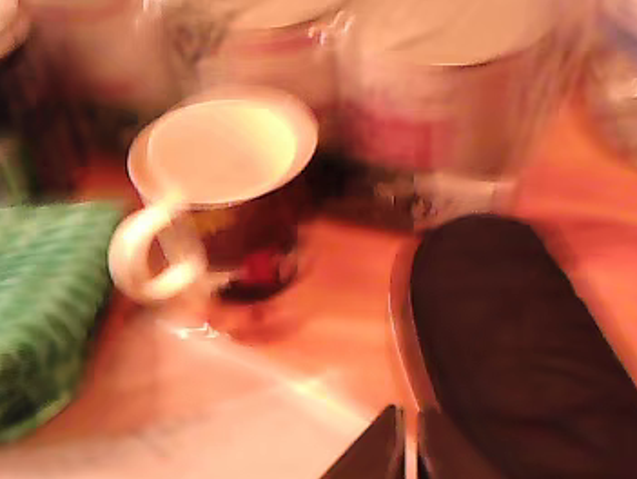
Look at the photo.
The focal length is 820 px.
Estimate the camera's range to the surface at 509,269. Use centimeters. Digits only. 38.6
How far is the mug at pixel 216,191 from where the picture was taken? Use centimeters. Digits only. 40.3
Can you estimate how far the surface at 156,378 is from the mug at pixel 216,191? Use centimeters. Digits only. 9.9
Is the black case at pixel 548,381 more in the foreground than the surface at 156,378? yep
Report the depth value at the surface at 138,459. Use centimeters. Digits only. 38.5
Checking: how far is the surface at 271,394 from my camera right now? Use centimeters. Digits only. 40.6
